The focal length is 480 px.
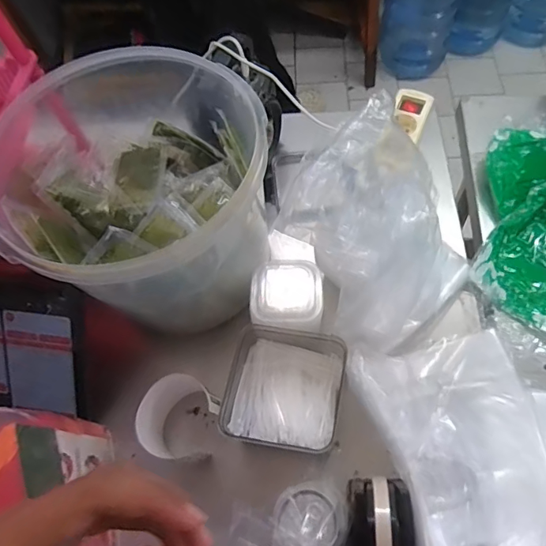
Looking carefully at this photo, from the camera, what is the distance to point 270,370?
1.707 ft

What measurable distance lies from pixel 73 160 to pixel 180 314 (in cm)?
20.7

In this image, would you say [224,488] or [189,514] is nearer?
[189,514]

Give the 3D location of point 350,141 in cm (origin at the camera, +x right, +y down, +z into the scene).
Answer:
(7.0, -11.8, 42.4)

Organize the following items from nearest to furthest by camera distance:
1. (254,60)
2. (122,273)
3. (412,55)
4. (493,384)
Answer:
(122,273), (493,384), (254,60), (412,55)

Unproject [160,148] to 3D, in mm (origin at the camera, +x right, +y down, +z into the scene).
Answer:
(-132, -148, 588)

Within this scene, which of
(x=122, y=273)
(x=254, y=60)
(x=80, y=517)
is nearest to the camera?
(x=80, y=517)

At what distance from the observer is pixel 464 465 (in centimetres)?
49.3

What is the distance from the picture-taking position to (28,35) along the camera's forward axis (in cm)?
190.3

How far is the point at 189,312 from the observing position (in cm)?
54.0

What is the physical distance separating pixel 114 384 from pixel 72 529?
1.350ft

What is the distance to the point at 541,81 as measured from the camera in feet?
6.038

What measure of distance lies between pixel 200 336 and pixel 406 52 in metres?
1.763

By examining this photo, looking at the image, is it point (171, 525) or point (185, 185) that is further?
point (185, 185)

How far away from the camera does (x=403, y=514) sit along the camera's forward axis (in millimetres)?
416

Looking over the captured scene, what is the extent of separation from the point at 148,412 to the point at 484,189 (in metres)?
0.517

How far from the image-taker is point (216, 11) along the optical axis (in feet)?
4.833

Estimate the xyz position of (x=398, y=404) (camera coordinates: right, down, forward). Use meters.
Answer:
(0.141, 0.147, 0.525)

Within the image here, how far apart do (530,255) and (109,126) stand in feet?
1.827

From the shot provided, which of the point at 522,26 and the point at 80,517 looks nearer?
the point at 80,517

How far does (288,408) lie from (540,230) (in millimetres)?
417

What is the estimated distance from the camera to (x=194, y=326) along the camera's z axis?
0.591 meters

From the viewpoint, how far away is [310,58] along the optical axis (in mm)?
2230
